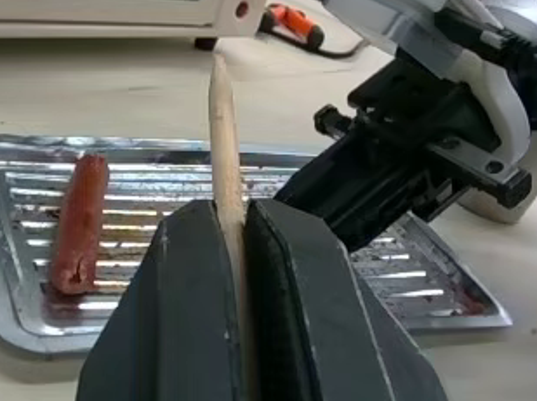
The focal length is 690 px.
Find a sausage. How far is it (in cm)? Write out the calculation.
Pixel: (82, 209)
Edge pixels: (60, 222), (101, 227)
Size in pixels = sqrt((101 - 60)^2 + (227 - 222)^2) = 41 px
Real size: about 1.6 cm
Depth = focal length * real size / size in pixels = 690 * 1.6 / 41 = 26.9 cm
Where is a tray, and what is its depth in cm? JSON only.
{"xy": [13, 177], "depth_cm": 29.7}
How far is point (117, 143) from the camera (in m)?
0.34
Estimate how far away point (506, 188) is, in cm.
26.7
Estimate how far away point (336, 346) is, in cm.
6.5
